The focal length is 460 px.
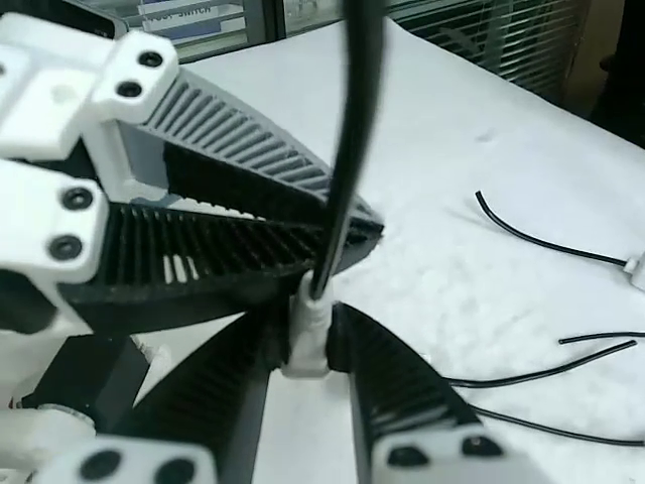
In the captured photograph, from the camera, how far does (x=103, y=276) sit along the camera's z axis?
95mm

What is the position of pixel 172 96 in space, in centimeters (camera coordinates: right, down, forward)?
(-3.6, -3.5, 11.6)

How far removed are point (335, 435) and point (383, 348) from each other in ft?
0.63

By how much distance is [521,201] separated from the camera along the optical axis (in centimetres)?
42.4

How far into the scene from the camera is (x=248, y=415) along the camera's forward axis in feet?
0.31

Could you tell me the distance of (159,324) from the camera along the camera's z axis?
10.3cm

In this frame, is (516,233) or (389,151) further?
(389,151)

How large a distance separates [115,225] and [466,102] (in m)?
0.54

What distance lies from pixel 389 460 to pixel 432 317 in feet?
0.90

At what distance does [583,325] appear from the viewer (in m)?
0.32

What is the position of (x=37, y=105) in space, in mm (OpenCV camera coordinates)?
(-61, -29, 100)

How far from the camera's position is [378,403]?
8.9cm

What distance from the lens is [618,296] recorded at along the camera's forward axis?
1.119 feet

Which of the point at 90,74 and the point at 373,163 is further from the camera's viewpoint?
the point at 373,163

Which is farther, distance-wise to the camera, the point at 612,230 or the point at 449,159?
the point at 449,159

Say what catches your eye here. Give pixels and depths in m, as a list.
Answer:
- white plug (305,349): 0.126 m

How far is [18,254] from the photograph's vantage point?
86mm

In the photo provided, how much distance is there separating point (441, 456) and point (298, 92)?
0.57 meters
